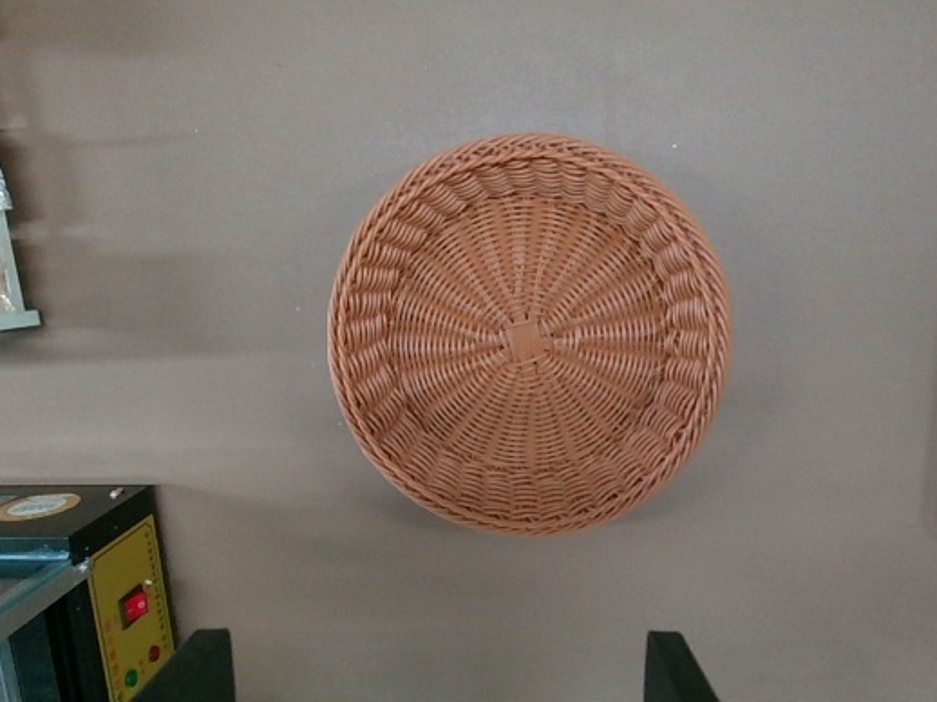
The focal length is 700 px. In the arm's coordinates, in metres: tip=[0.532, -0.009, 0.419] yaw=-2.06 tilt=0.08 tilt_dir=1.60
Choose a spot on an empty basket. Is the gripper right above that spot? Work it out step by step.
Empty basket: at (529, 335)
Going straight down, the gripper lands at: (514, 377)
Gap right in the image ≈ 0.012 m
Gap up in the image ≈ 0.033 m
Image right, in the arm's axes = (cos(yaw), sin(yaw)) = (cos(-2.06), sin(-2.06)) = (-0.470, -0.883)
Image up, in the arm's axes = (-sin(yaw), cos(yaw)) = (0.883, -0.470)
Move = gap right · image right + gap up · image up = 0.012 · (-0.470, -0.883) + 0.033 · (0.883, -0.470) = (0.023, -0.026) m
Target = tip + move = (0.532, -0.009) + (0.023, -0.026) = (0.555, -0.035) m
Length of the move = √(0.023² + (-0.026)²) = 0.035 m
Lined up (within 0.02 m)? 0.035 ≥ 0.02, so no
